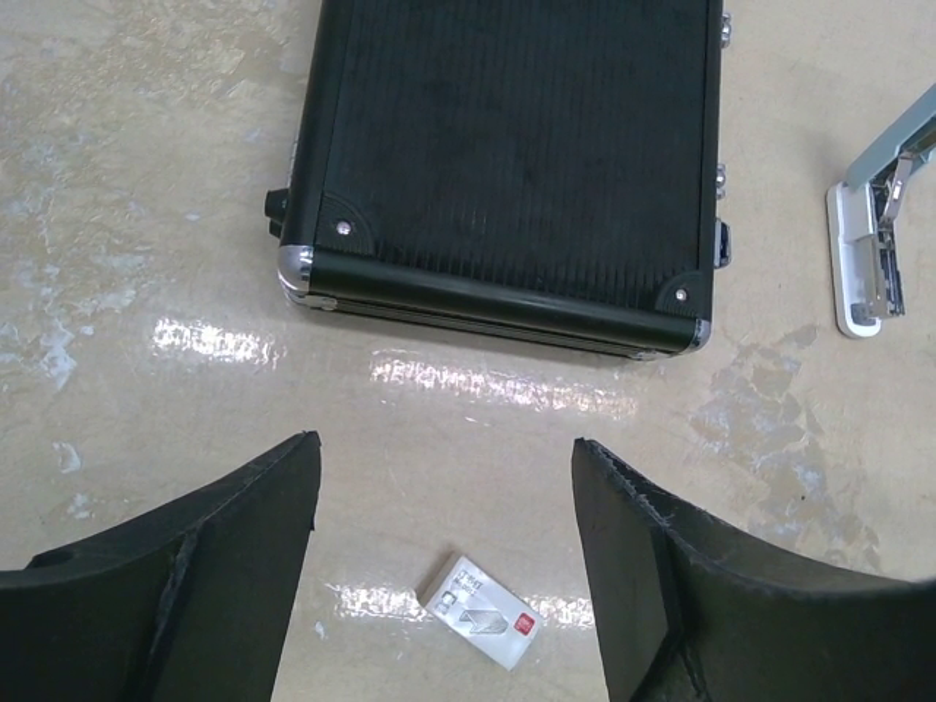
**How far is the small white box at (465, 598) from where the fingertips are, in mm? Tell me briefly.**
155 mm, roughly.

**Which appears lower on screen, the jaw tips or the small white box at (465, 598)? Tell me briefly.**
In the photo, the small white box at (465, 598) appears lower than the jaw tips.

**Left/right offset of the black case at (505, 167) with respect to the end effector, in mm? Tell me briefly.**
Close to 22 mm right.

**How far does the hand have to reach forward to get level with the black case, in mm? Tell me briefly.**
Close to 153 mm.

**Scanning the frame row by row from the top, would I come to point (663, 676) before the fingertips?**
No.

